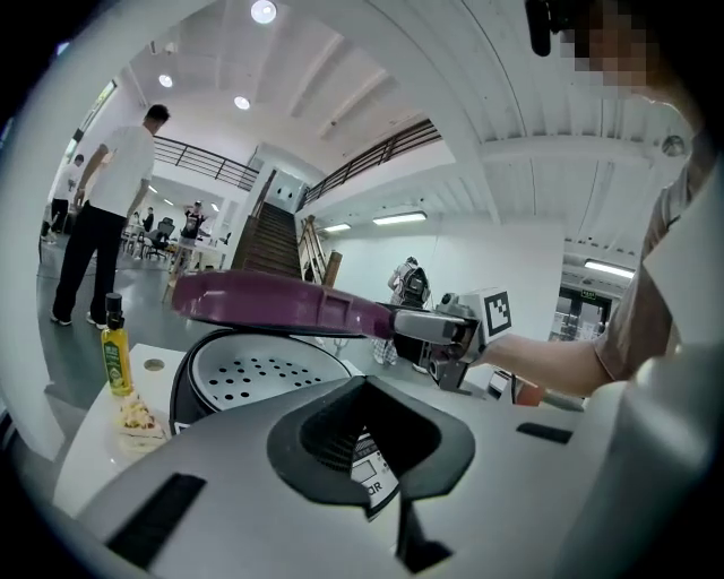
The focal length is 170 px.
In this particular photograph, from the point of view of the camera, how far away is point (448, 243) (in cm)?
269.3

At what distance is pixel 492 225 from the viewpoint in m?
2.164

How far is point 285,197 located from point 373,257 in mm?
5538

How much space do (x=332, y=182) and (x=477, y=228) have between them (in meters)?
3.787

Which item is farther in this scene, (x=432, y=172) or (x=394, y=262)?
(x=394, y=262)

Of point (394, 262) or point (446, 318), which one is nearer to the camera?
point (446, 318)

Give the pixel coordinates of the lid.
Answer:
(272,299)

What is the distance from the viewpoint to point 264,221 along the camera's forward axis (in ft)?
13.752

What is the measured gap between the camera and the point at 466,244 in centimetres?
245.3

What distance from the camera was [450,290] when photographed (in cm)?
253.3

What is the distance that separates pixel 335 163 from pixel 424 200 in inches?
222.26

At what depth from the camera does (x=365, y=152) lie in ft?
10.268

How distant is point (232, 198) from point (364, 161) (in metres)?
4.488

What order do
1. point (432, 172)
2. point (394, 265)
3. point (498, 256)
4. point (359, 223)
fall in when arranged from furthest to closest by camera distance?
point (359, 223) > point (394, 265) > point (498, 256) > point (432, 172)

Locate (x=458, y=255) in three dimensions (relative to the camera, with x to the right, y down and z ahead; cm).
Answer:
(158.1, -60.4, 252.6)

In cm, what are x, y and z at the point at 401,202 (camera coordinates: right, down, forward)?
(74.3, -167.9, 295.2)

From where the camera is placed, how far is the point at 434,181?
6.125 ft

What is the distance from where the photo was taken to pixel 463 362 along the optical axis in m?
0.199
